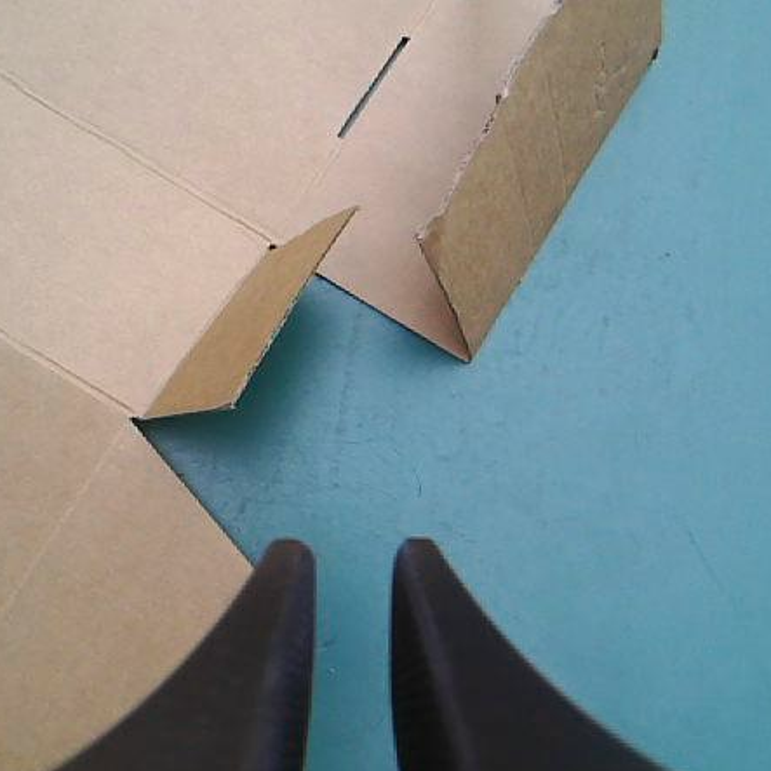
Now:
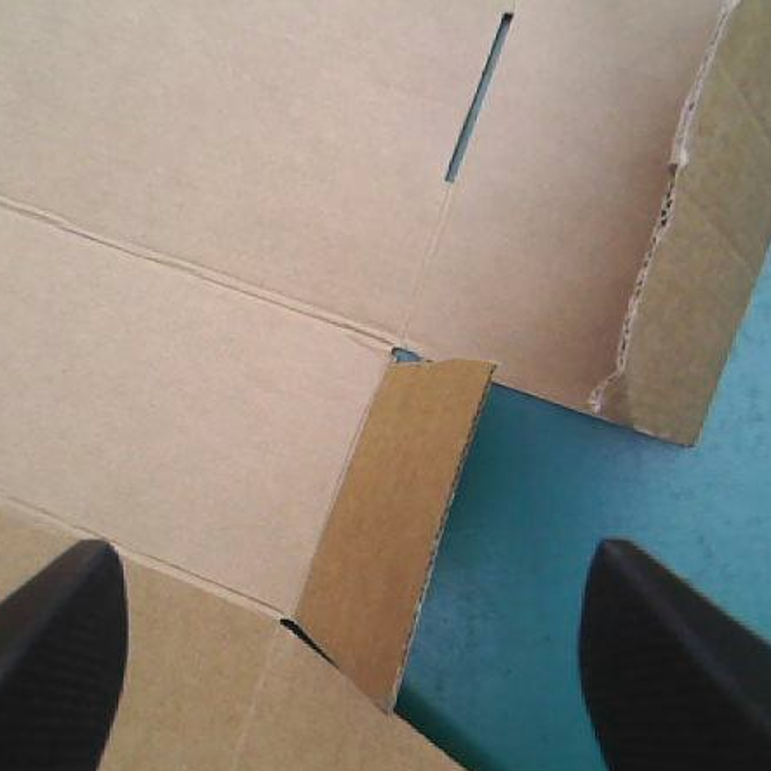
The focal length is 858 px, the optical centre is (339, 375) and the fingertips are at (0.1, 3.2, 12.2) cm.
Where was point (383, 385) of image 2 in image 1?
[257, 266]
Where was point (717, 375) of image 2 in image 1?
[497, 311]
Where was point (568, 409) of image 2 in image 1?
[391, 319]
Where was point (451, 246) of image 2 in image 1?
[331, 182]
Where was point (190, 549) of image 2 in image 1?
[68, 350]
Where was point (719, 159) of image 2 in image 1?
[526, 118]
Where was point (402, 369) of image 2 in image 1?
[275, 254]
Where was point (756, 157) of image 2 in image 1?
[548, 142]
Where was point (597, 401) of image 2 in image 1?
[421, 232]
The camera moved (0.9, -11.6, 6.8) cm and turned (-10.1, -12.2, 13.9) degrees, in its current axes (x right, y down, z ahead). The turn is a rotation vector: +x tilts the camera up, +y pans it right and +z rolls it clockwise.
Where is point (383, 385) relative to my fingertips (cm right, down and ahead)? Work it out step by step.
In image 1: (257, 266)
Lens distortion: small
Without the rotation = (257, 266) rotated by (10.1, 12.2, -13.9) degrees = (396, 110)
Parallax in y = 110 - 385 = -275 px
Pixels from centre = 110 - 375 = -265 px
Depth = (focal length * move down - pixels from centre * move ahead) / parallax = (858 * (-11.6) - (-265) * 6.8) / (-275) = (-9952.8 - (-1802)) / (-275) = -8150.8 / (-275) = 29.6 cm
Right of the camera = (x - centre x) * depth / focal length = (383 - 339) * 29.6 / 858 = 1.5 cm
Down from the camera = (y - centre y) * depth / focal length = (385 - 375) * 29.6 / 858 = 0.3 cm
From the fingertips = (right, down, depth) - fingertips = (1.5, 0.3, 29.6) - (0.1, 3.2, 12.2) = (1.4, -2.9, 17.4) cm
Would closing now pinch that exact spot? no
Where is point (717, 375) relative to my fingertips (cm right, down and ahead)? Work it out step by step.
In image 1: (497, 311)
Lens distortion: small
Without the rotation = (497, 311) rotated by (10.1, 12.2, -13.9) degrees = (662, 83)
Parallax in y = 83 - 375 = -292 px
Pixels from centre = 83 - 375 = -292 px
Depth = (focal length * move down - pixels from centre * move ahead) / parallax = (858 * (-11.6) - (-292) * 6.8) / (-292) = (-9952.8 - (-1985.6)) / (-292) = -7967.2 / (-292) = 27.3 cm
Right of the camera = (x - centre x) * depth / focal length = (717 - 339) * 27.3 / 858 = 12.0 cm
Down from the camera = (y - centre y) * depth / focal length = (375 - 375) * 27.3 / 858 = 0.0 cm
From the fingertips = (right, down, depth) - fingertips = (12.0, 0.0, 27.3) - (0.1, 3.2, 12.2) = (11.9, -3.2, 15.1) cm
Would closing now pinch that exact spot? no
